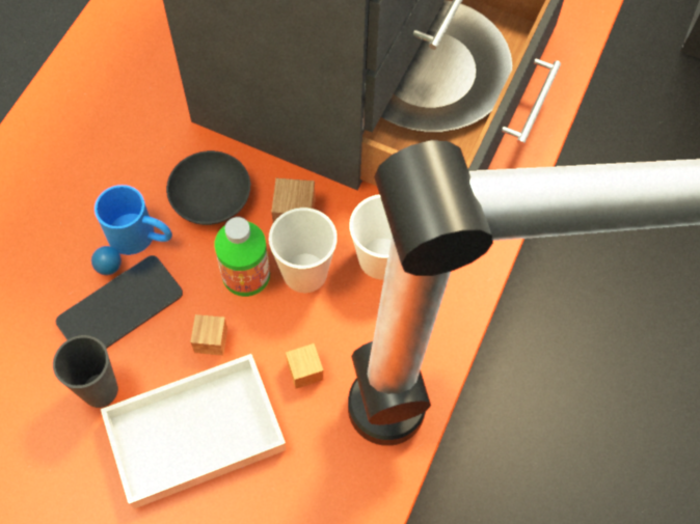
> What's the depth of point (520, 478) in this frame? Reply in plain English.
It's 6.5 ft away.
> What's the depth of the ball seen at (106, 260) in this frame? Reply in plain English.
It's 4.3 ft away.
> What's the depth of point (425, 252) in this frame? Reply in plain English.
It's 2.5 ft away.
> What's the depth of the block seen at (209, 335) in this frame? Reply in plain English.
It's 4.1 ft away.
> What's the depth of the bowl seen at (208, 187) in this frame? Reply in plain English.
It's 4.5 ft away.
